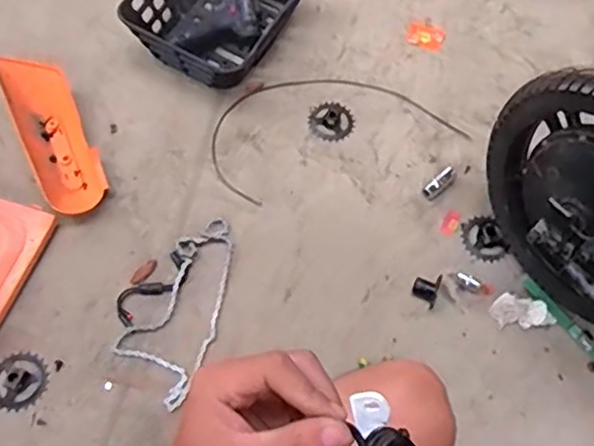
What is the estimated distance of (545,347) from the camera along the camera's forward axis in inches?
38.06

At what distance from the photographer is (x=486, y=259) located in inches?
40.56

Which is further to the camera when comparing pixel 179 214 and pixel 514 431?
pixel 179 214

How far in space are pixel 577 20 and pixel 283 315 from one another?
899 millimetres

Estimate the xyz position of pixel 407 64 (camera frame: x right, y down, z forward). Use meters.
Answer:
(0.224, -0.319, 1.218)

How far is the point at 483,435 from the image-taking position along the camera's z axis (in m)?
0.895

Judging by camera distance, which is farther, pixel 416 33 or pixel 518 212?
pixel 416 33

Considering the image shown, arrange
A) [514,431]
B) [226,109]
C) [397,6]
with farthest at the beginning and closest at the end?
[397,6] → [226,109] → [514,431]

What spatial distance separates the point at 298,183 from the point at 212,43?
33.6 centimetres

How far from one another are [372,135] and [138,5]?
50.3 cm

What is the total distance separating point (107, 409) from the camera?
2.978 ft

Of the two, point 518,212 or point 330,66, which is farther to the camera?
point 330,66

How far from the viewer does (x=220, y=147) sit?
1.096 metres

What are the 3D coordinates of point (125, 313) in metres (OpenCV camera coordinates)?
(-0.273, 0.144, 0.955)

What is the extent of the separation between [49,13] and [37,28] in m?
0.043

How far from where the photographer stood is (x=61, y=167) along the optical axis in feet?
3.463

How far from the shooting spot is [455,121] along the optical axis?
45.72 inches

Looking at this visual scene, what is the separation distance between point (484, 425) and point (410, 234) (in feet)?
1.081

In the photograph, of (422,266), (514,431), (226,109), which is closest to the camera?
(514,431)

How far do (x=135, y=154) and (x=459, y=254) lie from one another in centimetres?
60.2

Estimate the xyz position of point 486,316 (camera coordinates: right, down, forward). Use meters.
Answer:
(0.310, 0.153, 0.987)

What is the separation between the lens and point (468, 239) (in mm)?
1050

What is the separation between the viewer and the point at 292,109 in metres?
1.146
